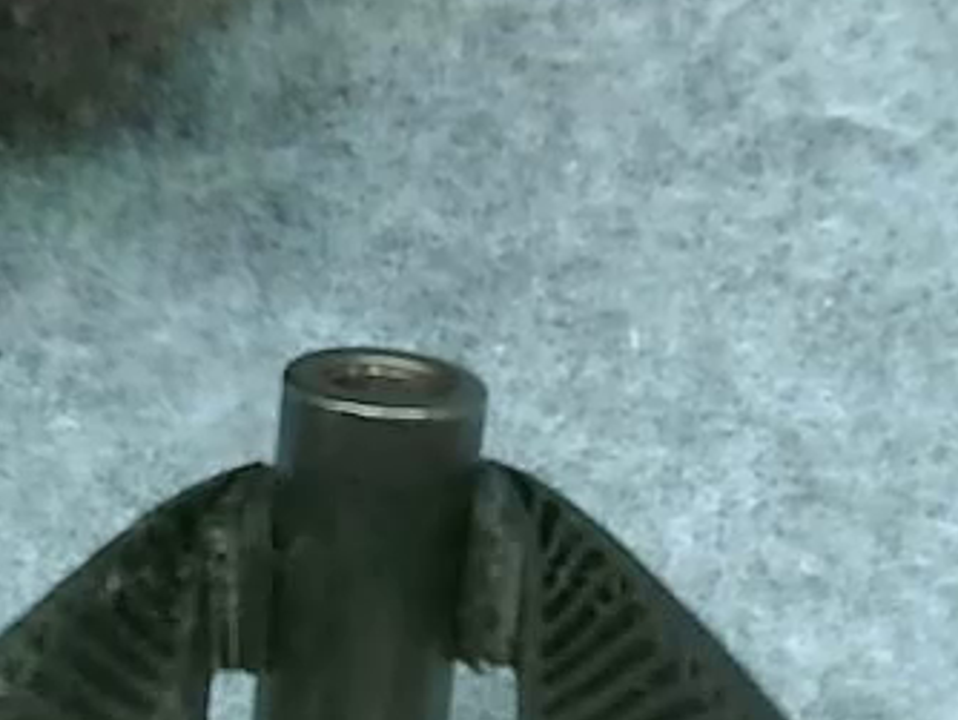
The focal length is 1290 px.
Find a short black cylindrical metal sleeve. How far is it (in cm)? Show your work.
Pixel: (377, 428)
Edge pixels: (276, 552), (463, 579)
Size in the image = √((463 − 276)² + (579 − 552)²) = 189 px
Physical size ≈ 1.7 cm
Distance = focal length × physical size / size in the image = 1290 × 1.7 / 189 = 11.6 cm
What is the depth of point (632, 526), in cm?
15.3
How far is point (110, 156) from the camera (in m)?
0.15
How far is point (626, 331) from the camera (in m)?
0.15
